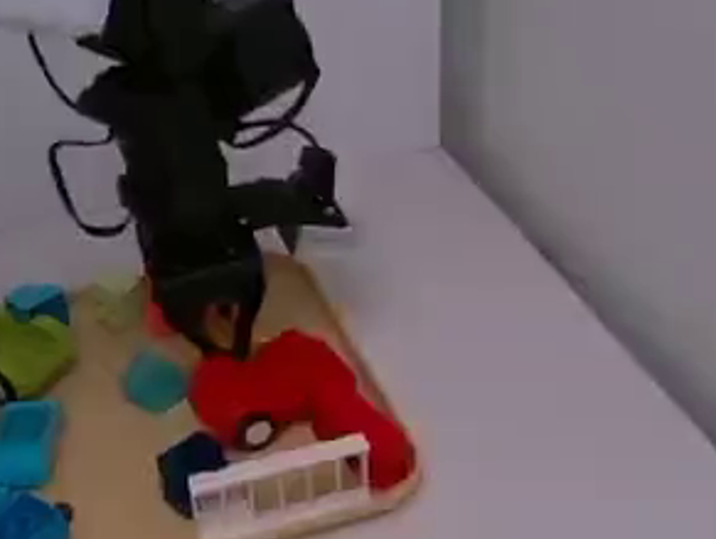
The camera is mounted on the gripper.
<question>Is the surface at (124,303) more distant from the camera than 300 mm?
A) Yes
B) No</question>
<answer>A)</answer>
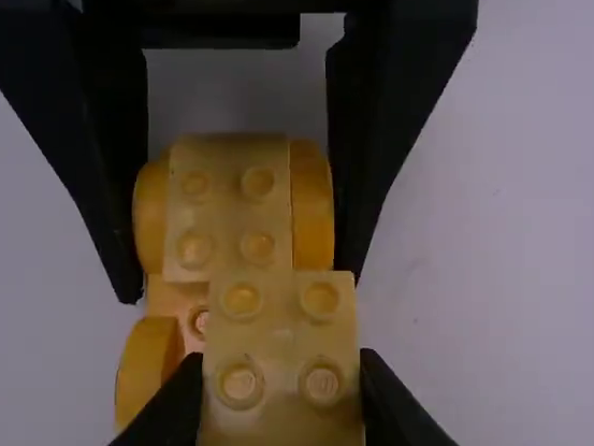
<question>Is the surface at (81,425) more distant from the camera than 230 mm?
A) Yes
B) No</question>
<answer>B)</answer>
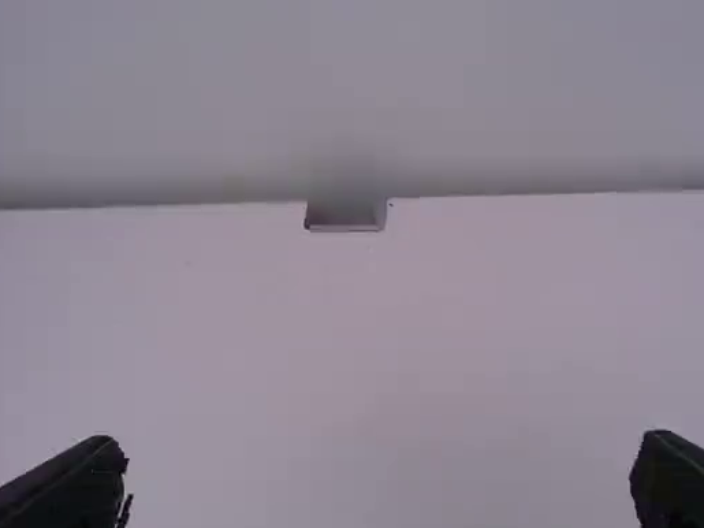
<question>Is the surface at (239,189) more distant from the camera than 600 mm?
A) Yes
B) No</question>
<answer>B)</answer>
